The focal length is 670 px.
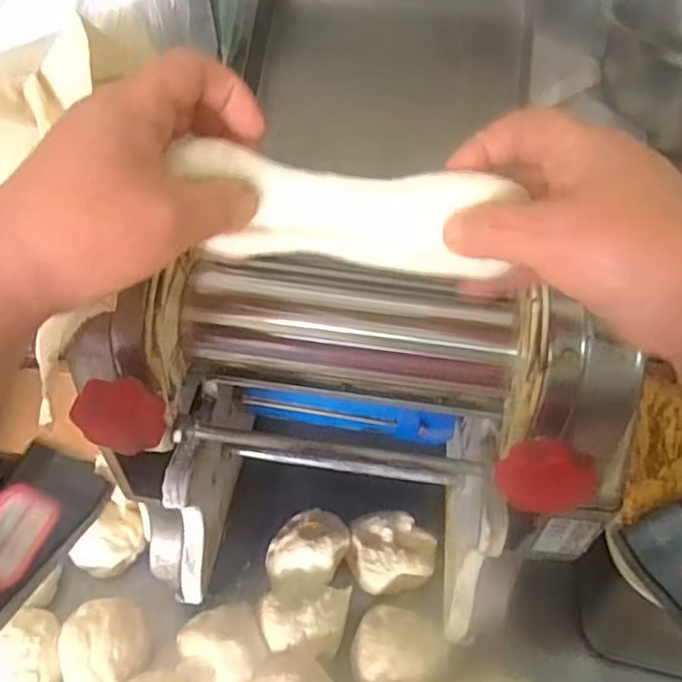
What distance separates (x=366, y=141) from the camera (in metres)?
0.449

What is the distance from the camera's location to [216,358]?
1.329 feet

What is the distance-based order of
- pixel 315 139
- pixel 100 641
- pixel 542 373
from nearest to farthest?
pixel 542 373 → pixel 315 139 → pixel 100 641

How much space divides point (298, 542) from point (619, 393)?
0.348m

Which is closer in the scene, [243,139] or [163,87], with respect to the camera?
[163,87]

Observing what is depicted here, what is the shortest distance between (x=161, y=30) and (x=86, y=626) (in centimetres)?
44.2

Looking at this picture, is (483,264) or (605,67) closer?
(483,264)

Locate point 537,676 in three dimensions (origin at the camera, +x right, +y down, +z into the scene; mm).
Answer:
(166, 284, 569)

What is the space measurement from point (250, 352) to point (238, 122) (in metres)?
0.159

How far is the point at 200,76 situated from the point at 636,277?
17.8 cm

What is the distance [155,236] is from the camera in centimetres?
24.1

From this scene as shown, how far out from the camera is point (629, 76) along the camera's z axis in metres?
0.574

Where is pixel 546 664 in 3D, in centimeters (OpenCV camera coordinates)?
(17.5, 27.4, 57.1)

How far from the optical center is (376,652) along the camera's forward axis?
0.529 meters

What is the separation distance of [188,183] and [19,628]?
426 millimetres

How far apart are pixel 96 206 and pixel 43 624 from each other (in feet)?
1.391

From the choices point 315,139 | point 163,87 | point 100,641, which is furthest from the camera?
point 100,641

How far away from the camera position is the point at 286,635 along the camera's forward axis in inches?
20.70

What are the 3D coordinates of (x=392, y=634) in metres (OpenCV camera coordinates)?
(0.041, 0.234, 0.538)

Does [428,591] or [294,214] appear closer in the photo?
[294,214]

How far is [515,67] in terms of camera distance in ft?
1.506

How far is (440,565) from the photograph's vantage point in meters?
0.596

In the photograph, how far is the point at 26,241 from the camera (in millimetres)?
221
